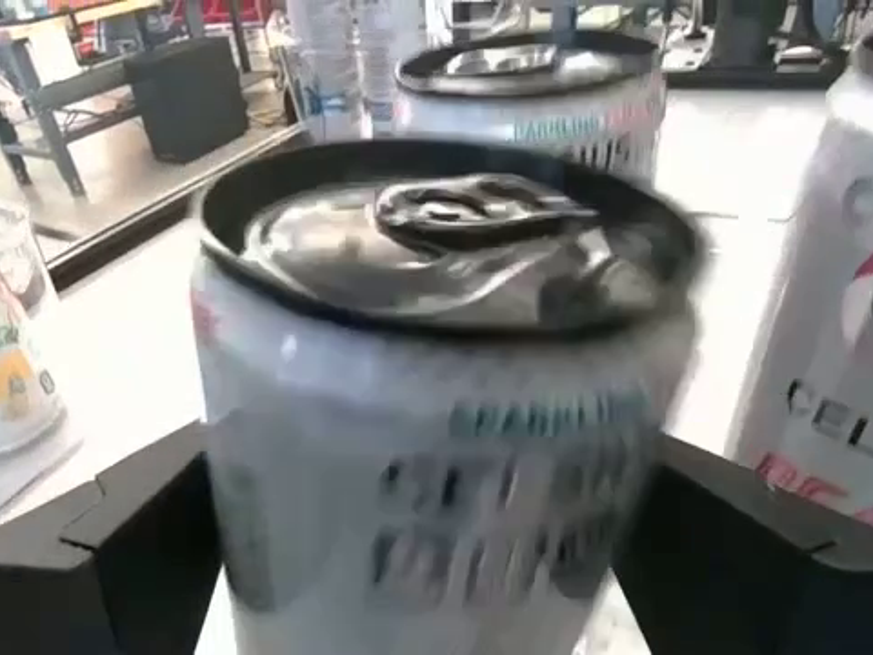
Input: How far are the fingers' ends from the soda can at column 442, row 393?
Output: 5.5cm
